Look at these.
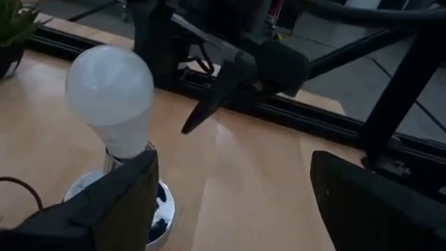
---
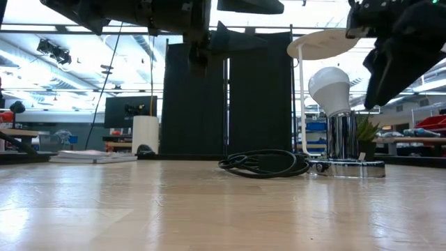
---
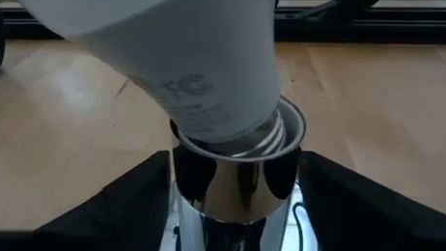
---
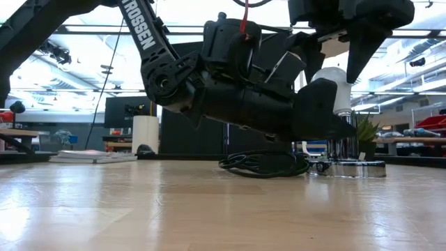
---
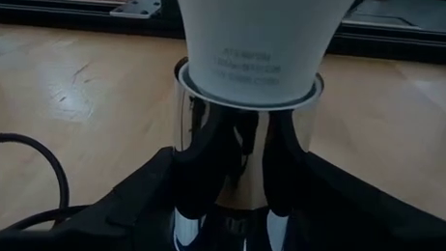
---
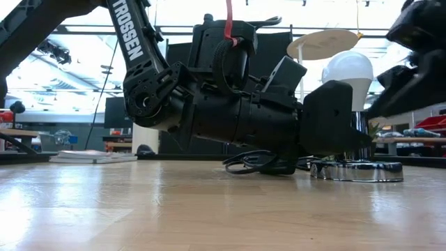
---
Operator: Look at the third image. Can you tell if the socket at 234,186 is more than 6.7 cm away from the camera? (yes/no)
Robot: yes
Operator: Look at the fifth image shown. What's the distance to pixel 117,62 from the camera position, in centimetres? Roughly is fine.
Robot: 33 cm
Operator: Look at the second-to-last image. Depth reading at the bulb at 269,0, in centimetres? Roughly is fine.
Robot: 7 cm
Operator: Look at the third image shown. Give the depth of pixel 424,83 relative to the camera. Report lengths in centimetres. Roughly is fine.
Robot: 28 cm
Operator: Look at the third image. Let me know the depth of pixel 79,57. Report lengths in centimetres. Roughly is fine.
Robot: 32 cm
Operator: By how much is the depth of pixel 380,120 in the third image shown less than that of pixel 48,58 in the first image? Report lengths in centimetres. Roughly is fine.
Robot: 26 cm
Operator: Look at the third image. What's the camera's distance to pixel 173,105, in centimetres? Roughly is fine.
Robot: 7 cm
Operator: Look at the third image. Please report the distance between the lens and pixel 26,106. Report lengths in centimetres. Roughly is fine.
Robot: 24 cm
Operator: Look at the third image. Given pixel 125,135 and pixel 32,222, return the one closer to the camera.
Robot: pixel 32,222
